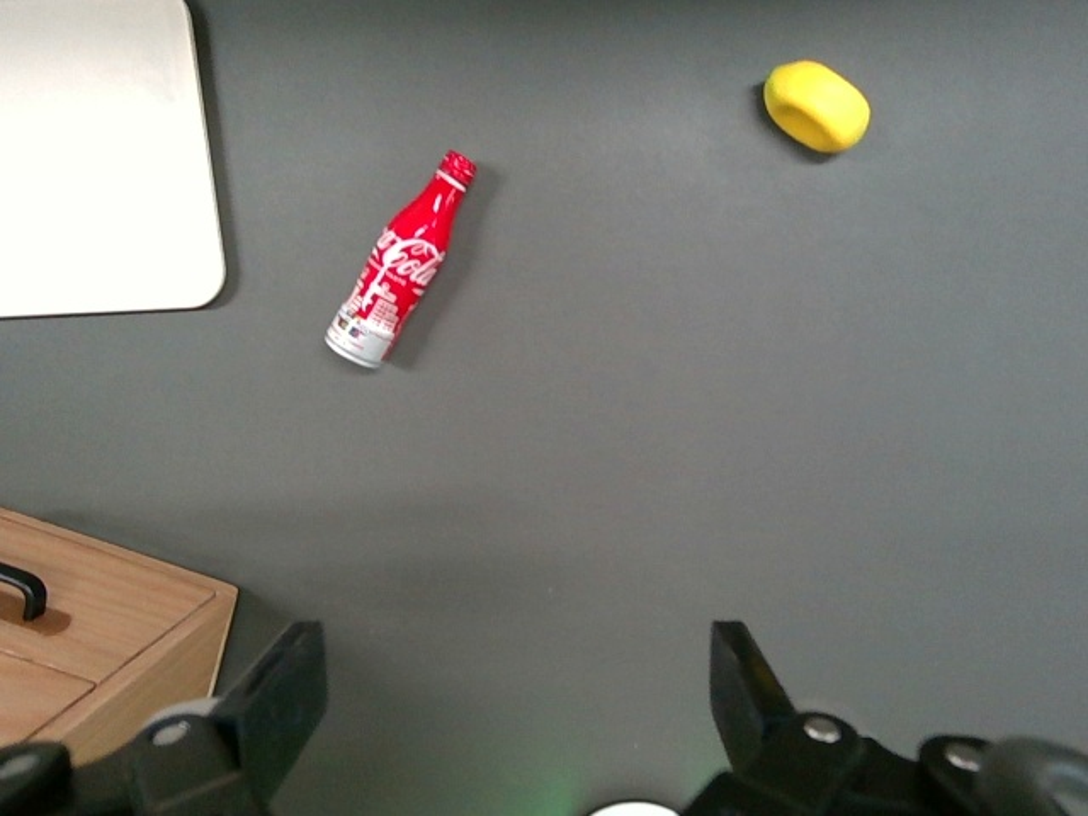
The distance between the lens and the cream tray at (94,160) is 57 centimeters.
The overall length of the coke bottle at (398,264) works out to 19 centimeters.
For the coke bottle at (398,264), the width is 5 centimeters.
